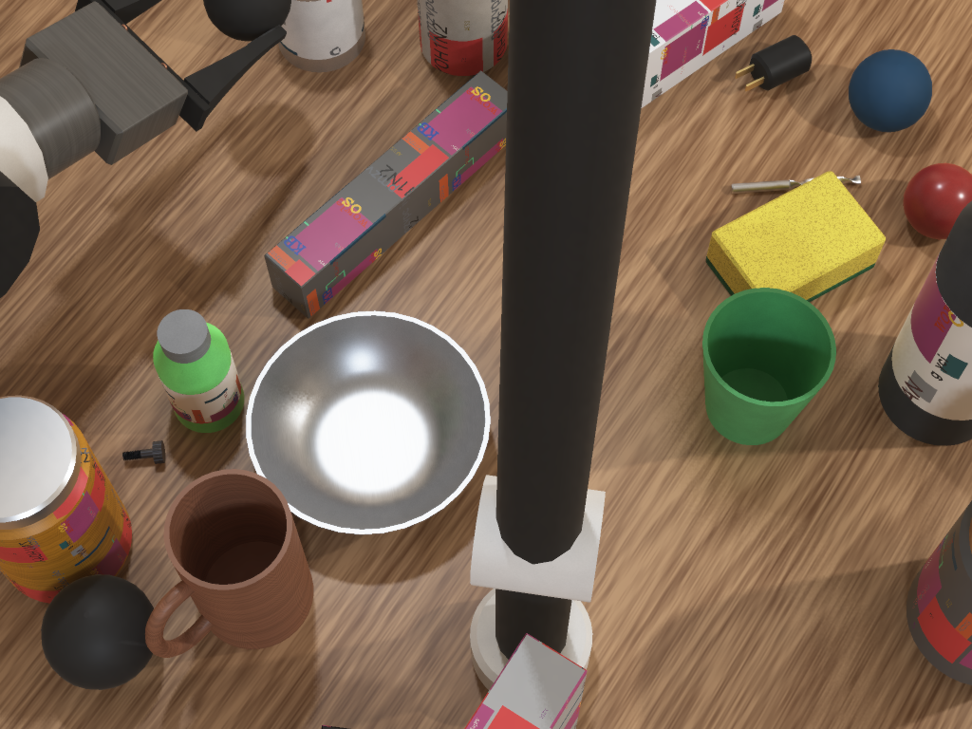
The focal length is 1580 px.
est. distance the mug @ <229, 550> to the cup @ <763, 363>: 0.361 m.
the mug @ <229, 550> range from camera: 0.978 m.
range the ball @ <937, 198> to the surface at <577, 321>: 0.551 m.
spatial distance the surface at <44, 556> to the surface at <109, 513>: 0.050 m.
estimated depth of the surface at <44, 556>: 0.890 m.
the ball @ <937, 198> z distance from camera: 1.039 m.
